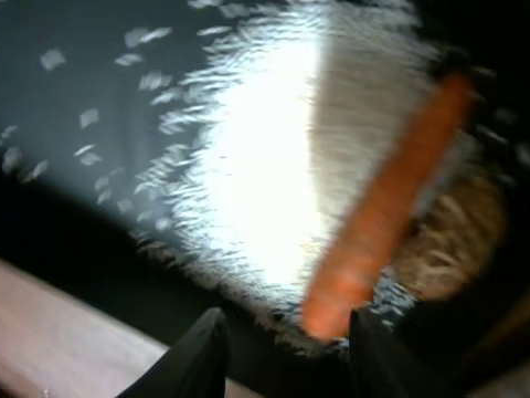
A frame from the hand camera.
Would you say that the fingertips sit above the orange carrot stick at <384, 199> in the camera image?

No.

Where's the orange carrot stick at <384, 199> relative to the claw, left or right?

Right.

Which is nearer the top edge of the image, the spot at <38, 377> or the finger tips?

The finger tips.

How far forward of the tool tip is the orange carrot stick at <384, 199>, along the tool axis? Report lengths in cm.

8.0 centimetres.

